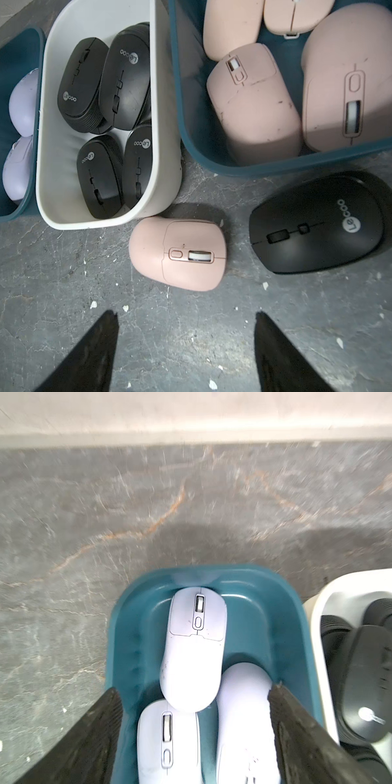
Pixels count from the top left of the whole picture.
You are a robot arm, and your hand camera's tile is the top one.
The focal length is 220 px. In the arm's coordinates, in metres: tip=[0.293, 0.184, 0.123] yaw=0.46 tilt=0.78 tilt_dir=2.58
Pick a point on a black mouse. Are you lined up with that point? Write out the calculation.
Black mouse: pixel (326, 222)
Spot straight below the gripper: (247, 279)
Offset right in the picture ≈ 0.062 m
Offset up in the picture ≈ 0.044 m
Picture right, in the arm's axes = (cos(yaw), sin(yaw)) = (cos(0.46), sin(0.46)) = (0.896, 0.444)
Picture up, in the arm's axes = (-sin(yaw), cos(yaw)) = (-0.444, 0.896)
Move = offset right · picture right + offset up · picture up = 0.062 · (0.896, 0.444) + 0.044 · (-0.444, 0.896) = (0.036, 0.067) m
Target = tip + move = (0.293, 0.184) + (0.036, 0.067) = (0.329, 0.251) m
Distance to move = √(0.036² + 0.067²) = 0.076 m
Lined up (within 0.02 m)? 0.076 ≥ 0.02, so no
